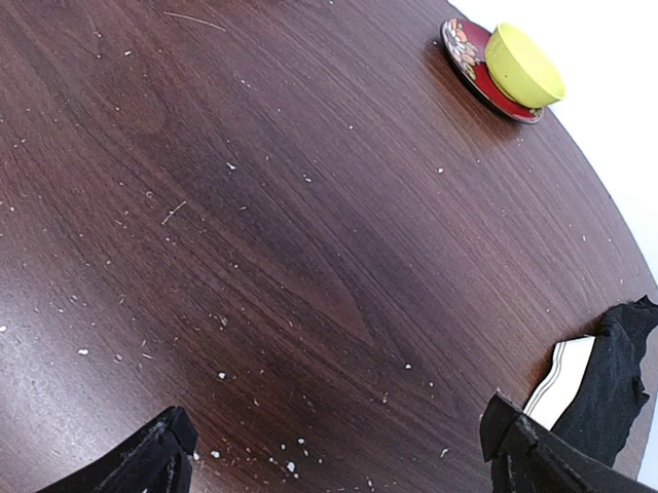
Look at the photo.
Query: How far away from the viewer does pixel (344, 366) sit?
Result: About 18.6 cm
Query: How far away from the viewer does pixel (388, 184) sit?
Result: About 23.7 cm
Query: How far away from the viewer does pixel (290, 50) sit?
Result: About 24.4 cm
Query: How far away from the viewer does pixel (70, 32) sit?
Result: About 17.5 cm
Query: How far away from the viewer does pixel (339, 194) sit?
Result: About 21.8 cm
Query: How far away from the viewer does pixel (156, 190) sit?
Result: About 17.4 cm
